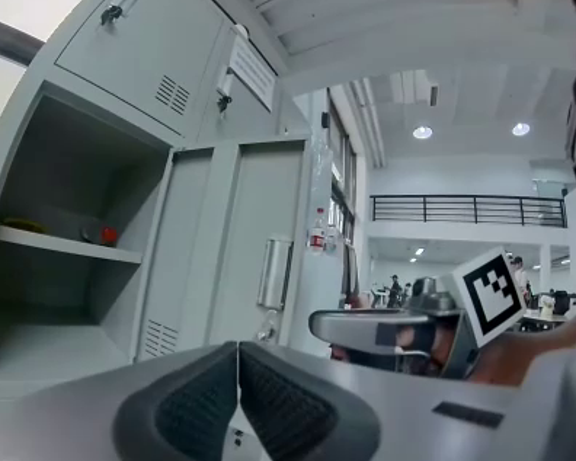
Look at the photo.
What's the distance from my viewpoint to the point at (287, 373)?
3.0 inches
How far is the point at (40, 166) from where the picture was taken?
12.9 inches
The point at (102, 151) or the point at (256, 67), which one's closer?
The point at (102, 151)
